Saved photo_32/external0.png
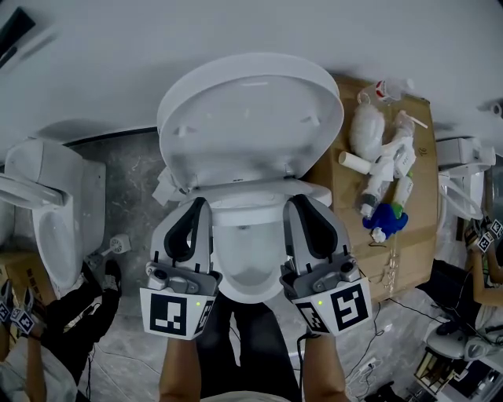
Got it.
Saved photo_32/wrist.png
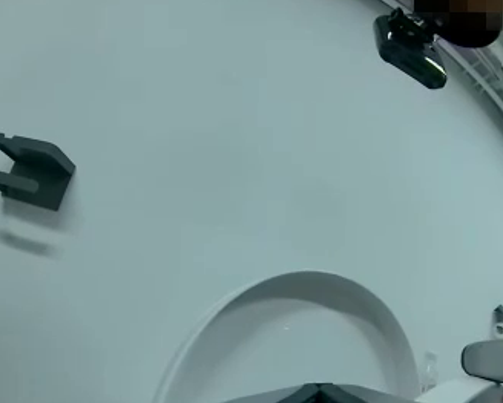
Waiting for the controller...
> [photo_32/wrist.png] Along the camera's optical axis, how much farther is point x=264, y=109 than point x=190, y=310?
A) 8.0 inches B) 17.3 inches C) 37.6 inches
A
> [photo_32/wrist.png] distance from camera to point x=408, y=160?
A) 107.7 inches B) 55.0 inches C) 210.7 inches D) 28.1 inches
D
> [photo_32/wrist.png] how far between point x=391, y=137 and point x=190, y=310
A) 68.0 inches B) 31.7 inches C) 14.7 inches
B
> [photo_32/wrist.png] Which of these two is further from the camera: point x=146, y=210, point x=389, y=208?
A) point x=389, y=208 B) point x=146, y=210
A
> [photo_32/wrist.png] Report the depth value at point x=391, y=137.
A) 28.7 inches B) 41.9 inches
A
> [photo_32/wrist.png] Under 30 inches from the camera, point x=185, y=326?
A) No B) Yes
B
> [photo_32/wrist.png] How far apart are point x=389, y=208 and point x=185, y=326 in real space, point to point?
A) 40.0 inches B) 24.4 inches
B
